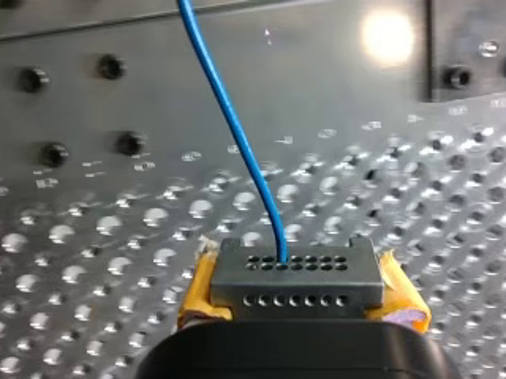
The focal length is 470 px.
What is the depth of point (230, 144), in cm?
20.5
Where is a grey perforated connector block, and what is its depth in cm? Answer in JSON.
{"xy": [324, 286], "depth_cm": 11.2}
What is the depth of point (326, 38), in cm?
19.6
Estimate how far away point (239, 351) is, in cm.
7.6
